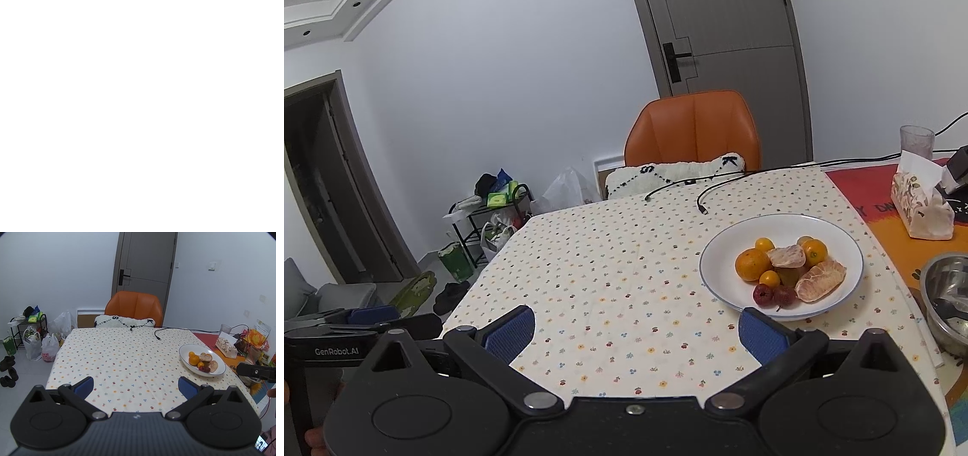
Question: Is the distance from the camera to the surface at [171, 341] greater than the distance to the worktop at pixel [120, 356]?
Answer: yep

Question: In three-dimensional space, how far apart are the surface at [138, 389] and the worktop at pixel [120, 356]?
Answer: Around 16.4cm, point to point.

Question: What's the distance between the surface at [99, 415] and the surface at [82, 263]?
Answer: My estimate is 188.5cm.

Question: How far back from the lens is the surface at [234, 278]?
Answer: It's roughly 76.2cm from the lens.

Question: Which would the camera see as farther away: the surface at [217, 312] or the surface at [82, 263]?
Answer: the surface at [82, 263]

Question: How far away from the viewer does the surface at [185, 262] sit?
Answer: I'd estimate 137.1cm.

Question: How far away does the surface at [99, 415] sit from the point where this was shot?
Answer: It's 5.9cm away.

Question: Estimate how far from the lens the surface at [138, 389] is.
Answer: Roughly 33.7cm from the viewpoint.

